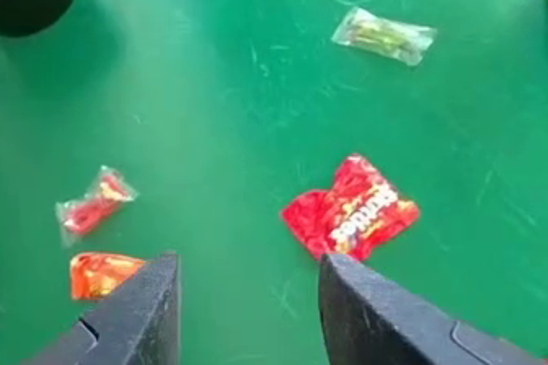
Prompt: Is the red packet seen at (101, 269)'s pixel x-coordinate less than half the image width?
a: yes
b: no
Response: a

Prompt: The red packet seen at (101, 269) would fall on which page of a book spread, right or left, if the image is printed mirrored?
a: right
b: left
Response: a

